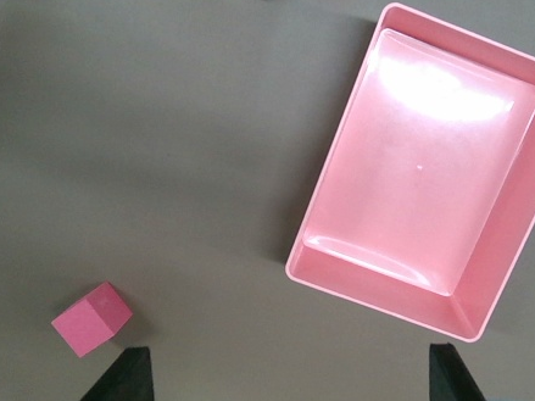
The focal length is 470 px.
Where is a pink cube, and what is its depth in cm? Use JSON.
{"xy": [90, 323], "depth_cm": 59.3}
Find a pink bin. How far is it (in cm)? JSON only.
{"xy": [458, 128], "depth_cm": 59.8}
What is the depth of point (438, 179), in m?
0.613
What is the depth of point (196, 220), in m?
0.636
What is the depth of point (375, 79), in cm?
59.0
